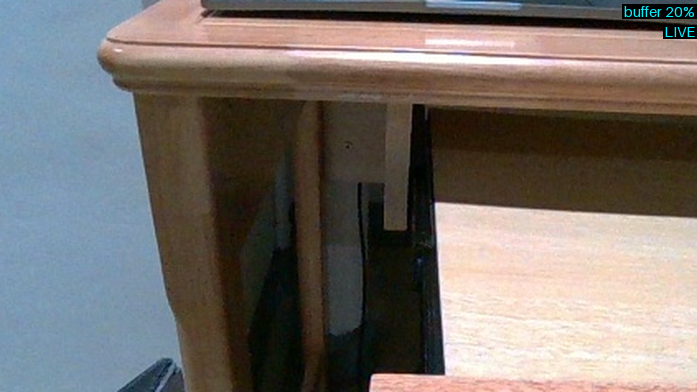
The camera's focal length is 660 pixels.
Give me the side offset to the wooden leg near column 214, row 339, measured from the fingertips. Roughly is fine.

left: 12cm

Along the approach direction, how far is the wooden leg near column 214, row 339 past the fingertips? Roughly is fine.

26cm

